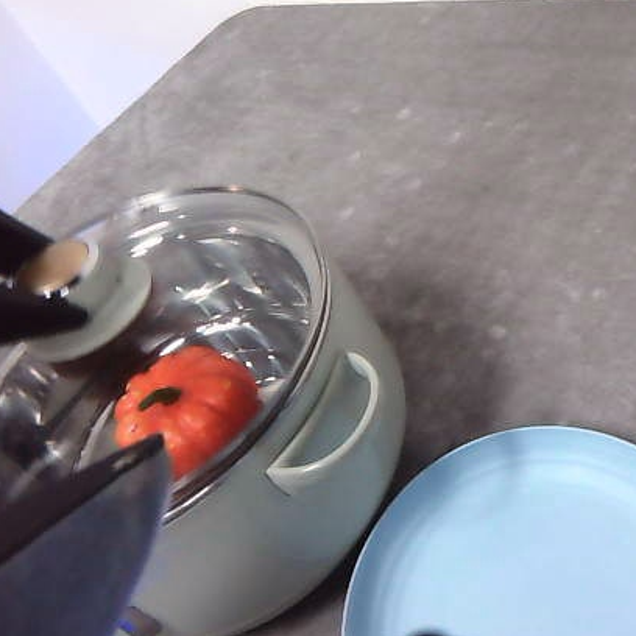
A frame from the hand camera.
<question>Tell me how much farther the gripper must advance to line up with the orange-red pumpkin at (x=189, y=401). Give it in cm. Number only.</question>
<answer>22.7</answer>
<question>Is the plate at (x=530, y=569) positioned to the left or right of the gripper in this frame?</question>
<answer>right</answer>
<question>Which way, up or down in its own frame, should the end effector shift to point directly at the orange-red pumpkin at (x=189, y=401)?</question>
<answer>down</answer>
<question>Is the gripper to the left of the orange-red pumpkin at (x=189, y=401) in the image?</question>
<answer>no</answer>
